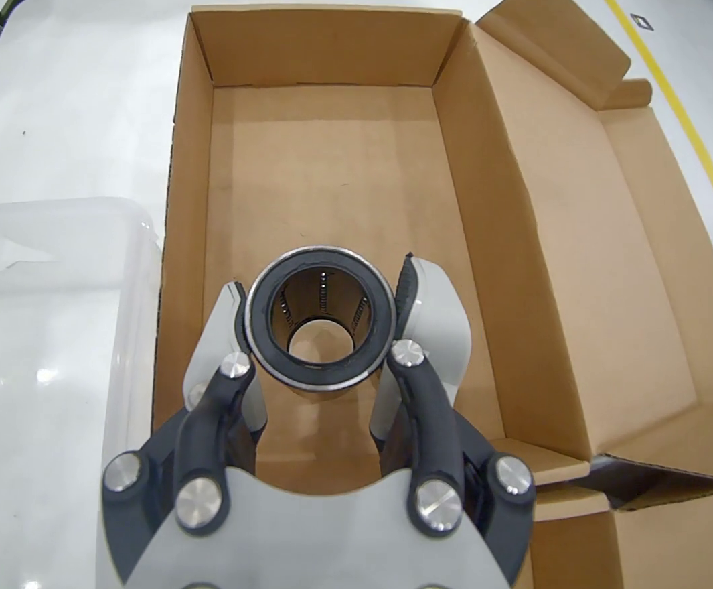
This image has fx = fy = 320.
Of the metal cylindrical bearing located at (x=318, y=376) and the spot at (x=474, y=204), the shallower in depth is the metal cylindrical bearing located at (x=318, y=376).
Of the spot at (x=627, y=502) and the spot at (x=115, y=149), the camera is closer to the spot at (x=627, y=502).
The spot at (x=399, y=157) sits 27.2 cm from the camera.
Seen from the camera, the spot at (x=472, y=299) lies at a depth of 24.7 cm.
